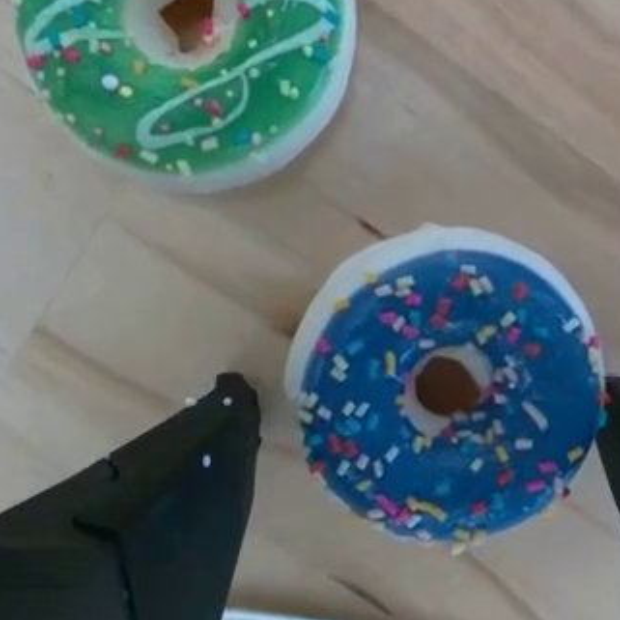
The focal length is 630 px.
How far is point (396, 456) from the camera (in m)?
0.092
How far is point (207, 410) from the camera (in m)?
0.092
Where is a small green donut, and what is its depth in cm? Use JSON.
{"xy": [188, 35], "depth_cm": 8.7}
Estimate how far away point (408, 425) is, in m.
0.092
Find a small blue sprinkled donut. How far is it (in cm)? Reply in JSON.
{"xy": [447, 393], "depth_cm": 9.3}
